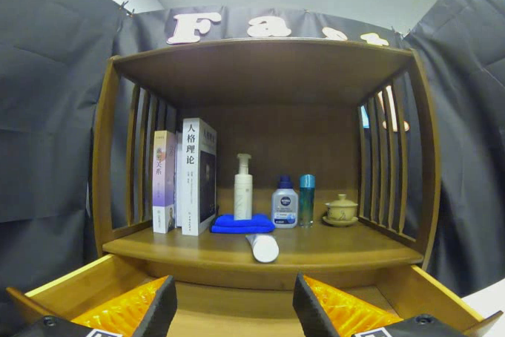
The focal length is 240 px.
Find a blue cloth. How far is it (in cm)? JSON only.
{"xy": [257, 225], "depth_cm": 50.1}
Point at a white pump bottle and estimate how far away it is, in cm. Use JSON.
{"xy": [244, 179], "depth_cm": 56.8}
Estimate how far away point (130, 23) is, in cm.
100.6
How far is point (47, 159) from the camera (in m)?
0.69
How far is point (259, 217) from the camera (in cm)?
53.8
